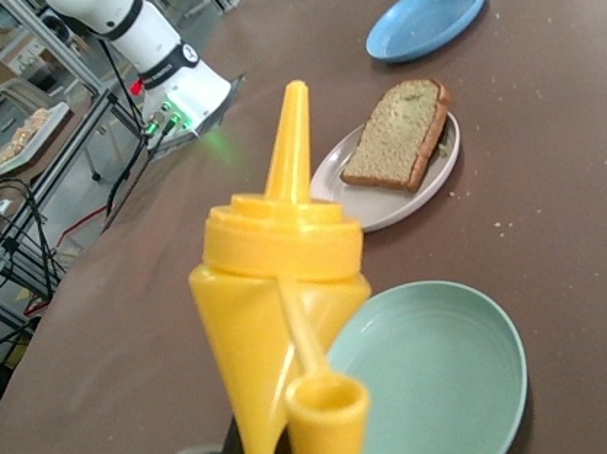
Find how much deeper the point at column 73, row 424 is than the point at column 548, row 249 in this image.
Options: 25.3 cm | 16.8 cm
25.3 cm
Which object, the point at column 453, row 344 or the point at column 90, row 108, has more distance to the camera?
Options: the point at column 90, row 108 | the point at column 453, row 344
the point at column 90, row 108
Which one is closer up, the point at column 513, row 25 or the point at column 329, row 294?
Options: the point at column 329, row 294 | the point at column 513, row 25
the point at column 329, row 294
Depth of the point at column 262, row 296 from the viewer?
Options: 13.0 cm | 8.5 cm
13.0 cm
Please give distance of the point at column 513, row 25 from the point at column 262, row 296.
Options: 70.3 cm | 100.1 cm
70.3 cm
